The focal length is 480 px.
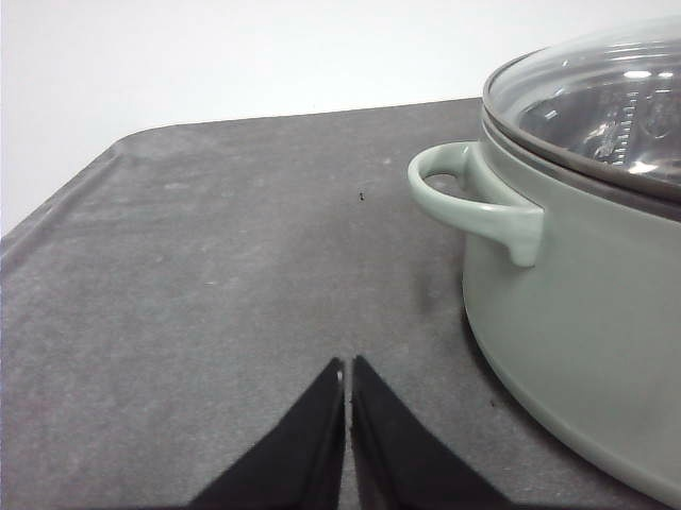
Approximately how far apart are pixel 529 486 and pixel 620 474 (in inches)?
1.55

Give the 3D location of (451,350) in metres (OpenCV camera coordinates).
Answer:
(0.059, 0.058, 0.292)

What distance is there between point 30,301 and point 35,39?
47.9 cm

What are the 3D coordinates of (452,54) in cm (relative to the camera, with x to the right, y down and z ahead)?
(13.8, -28.0, 67.9)

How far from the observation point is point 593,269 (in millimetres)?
164

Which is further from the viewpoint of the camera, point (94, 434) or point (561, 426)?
point (94, 434)

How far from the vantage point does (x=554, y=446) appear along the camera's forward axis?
0.232 metres

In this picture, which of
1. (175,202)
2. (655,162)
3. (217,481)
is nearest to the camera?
(217,481)

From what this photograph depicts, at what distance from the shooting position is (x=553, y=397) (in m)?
0.208

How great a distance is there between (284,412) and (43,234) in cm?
35.5

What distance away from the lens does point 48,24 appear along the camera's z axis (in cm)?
65.9

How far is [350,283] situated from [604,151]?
7.39 inches

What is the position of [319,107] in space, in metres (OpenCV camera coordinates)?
(-0.052, -0.219, 0.722)

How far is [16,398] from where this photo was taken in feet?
0.964

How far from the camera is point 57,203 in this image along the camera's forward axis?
52.9cm

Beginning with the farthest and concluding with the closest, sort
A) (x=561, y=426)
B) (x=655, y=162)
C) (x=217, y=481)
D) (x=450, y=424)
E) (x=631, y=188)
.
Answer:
(x=655, y=162) → (x=450, y=424) → (x=561, y=426) → (x=631, y=188) → (x=217, y=481)

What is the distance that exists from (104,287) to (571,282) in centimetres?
34.9

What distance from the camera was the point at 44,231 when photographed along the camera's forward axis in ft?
1.580

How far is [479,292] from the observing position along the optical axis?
0.810ft

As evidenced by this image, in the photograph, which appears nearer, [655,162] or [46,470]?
[46,470]

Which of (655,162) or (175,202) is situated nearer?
(655,162)

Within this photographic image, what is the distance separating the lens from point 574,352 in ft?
0.609

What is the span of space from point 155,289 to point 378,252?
6.97 inches
